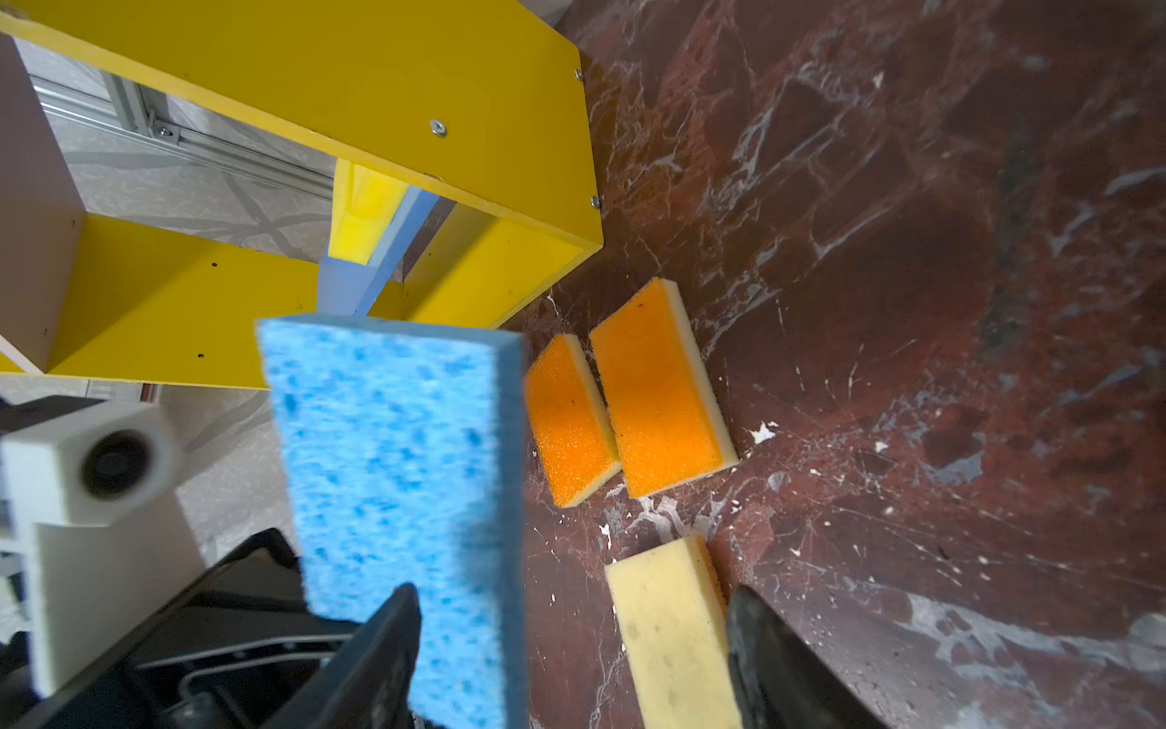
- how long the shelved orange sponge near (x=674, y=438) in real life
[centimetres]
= 11.3
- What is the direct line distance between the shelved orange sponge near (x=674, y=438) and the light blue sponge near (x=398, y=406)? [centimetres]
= 17.5
